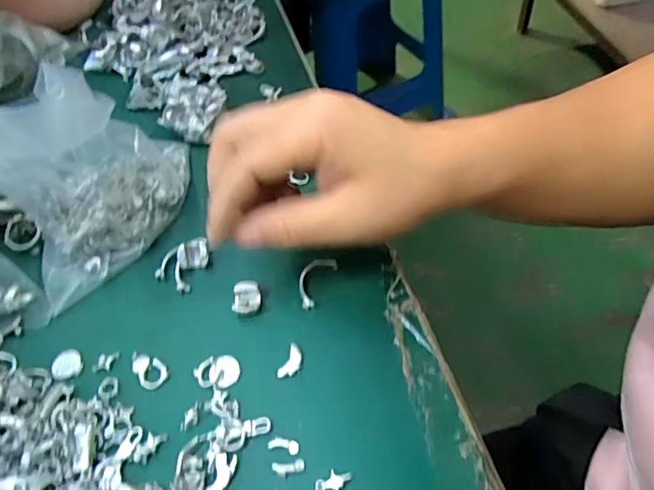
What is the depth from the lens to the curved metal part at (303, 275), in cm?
27.4
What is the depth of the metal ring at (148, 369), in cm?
25.8
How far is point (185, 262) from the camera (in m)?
0.28
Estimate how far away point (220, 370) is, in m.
0.25
